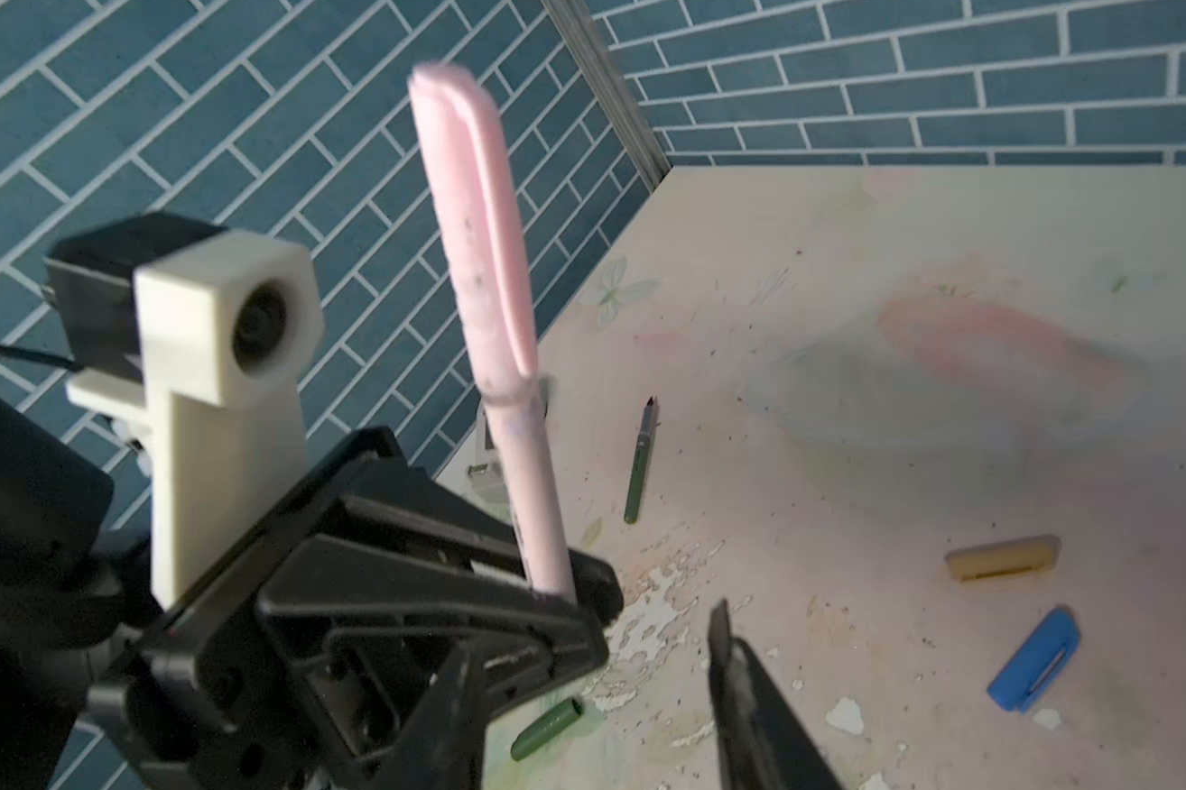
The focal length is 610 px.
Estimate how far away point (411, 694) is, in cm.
16.5
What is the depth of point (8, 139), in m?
0.48
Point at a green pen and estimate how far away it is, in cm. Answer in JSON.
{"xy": [650, 412], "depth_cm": 59.3}
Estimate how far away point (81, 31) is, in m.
0.50
